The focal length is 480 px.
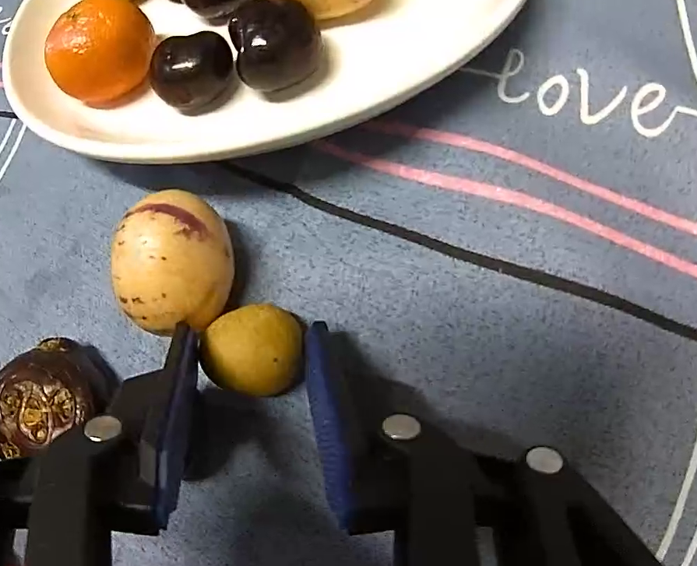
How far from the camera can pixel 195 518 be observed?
121 millimetres

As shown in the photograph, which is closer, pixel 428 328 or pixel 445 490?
pixel 445 490

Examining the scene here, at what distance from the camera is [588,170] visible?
13.3cm

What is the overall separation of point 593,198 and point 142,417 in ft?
0.43

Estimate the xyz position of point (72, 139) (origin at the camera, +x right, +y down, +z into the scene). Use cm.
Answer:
(-8.9, -4.5, 13.1)

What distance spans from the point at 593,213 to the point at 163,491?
0.13 m

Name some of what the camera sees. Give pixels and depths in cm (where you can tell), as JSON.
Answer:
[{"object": "cream speckled fruit", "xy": [171, 261], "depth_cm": 11.4}, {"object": "white plate", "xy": [416, 58]}, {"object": "small yellow fruit", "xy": [251, 349], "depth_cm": 11.7}, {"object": "black cable", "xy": [572, 284]}]

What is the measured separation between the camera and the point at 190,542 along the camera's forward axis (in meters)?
0.12

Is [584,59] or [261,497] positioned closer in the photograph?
[261,497]

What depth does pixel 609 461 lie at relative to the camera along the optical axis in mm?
108

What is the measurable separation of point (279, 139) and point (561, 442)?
0.11 m

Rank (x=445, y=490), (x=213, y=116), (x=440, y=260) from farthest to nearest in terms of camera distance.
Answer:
(x=213, y=116)
(x=440, y=260)
(x=445, y=490)

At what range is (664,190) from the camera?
125 mm

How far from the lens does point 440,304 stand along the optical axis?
13.1 centimetres

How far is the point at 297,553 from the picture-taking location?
0.11 meters

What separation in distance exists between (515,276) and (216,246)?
83mm

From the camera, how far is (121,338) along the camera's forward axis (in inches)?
5.72

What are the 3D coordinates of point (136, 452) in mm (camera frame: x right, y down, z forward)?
(-36, 31, 75)
